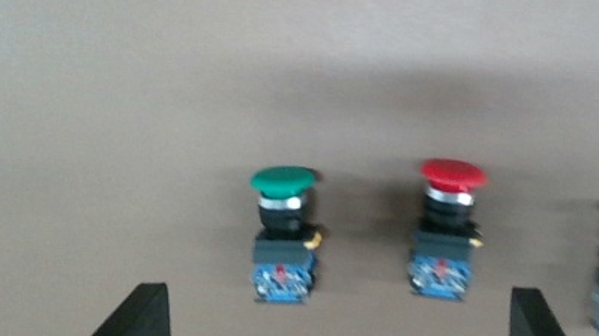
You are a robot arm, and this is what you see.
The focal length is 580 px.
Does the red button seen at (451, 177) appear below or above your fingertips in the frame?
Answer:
above
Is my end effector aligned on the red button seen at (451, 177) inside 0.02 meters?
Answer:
no
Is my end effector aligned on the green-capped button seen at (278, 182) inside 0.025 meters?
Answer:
no
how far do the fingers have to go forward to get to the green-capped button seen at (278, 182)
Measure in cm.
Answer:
17.8 centimeters
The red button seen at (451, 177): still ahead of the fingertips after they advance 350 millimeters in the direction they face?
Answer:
no
